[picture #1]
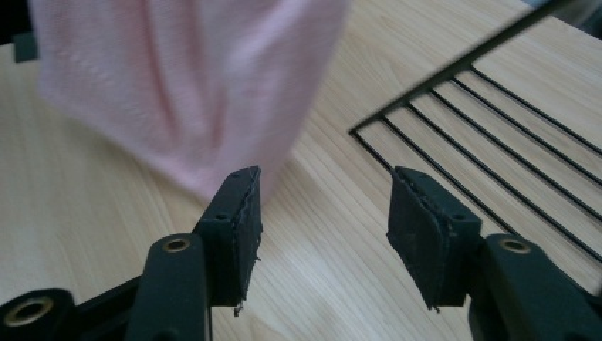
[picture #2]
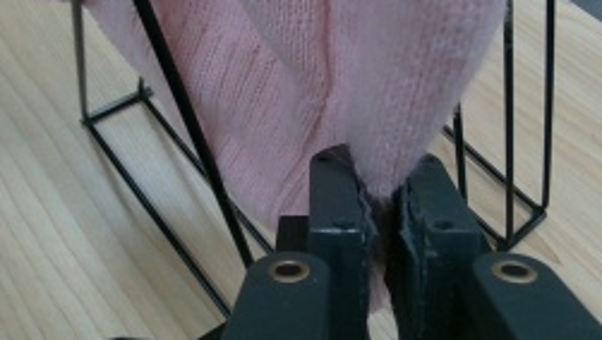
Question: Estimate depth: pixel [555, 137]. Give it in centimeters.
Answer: 29.9

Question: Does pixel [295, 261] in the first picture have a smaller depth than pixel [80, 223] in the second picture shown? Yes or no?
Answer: Yes.

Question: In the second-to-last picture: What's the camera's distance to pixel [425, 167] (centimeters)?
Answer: 24.1

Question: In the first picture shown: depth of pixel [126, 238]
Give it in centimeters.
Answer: 20.0

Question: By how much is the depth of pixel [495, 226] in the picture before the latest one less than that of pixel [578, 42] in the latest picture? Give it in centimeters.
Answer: 13.5

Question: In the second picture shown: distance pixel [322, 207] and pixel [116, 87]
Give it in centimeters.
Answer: 24.7

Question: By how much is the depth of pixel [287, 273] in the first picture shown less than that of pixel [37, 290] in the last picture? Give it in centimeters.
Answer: 4.0

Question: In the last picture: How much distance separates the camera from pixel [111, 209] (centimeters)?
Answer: 25.5

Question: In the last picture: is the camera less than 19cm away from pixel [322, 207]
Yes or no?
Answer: Yes.

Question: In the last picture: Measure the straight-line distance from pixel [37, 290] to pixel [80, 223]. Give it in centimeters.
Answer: 3.5

